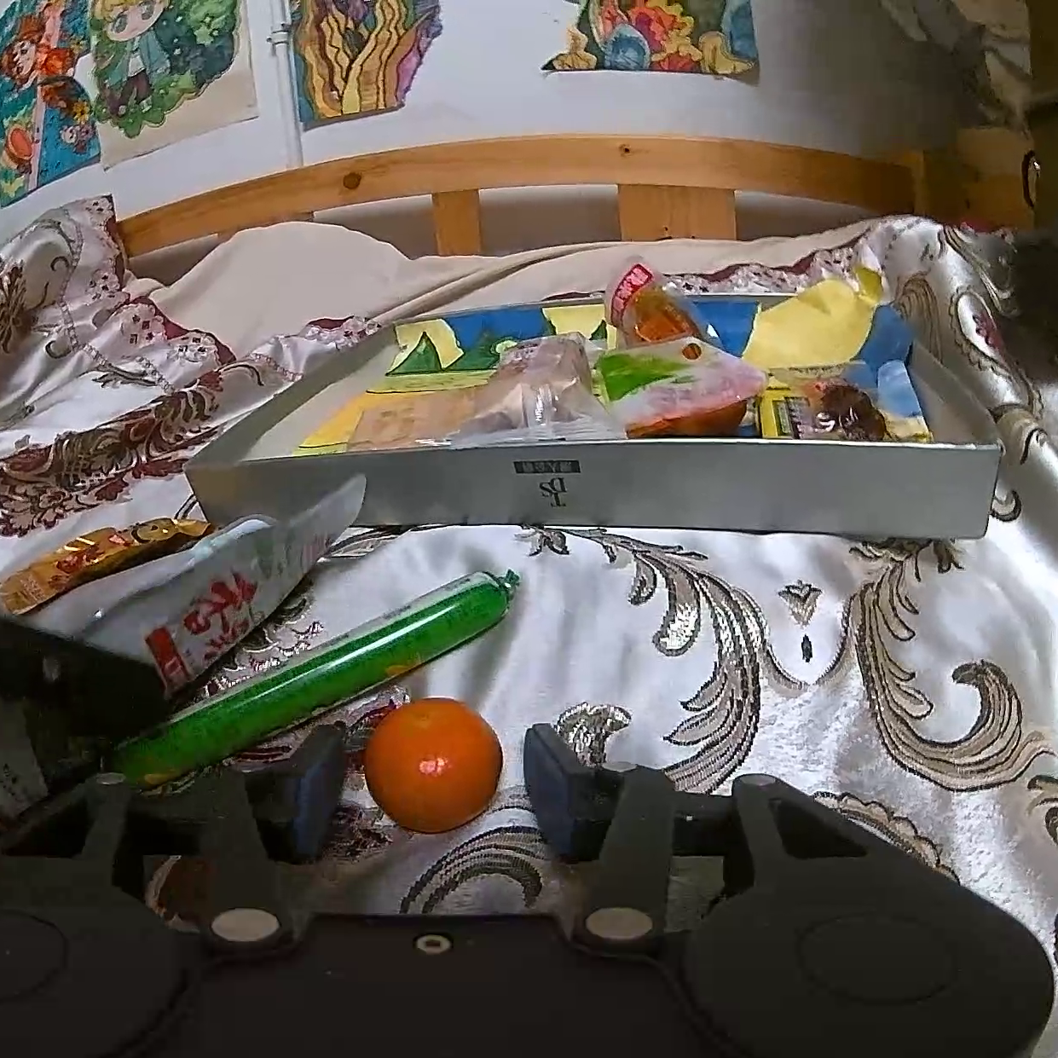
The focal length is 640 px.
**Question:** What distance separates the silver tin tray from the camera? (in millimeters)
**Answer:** 220 mm

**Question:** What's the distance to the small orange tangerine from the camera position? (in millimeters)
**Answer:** 130 mm

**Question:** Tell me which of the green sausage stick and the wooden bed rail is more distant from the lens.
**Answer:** the wooden bed rail

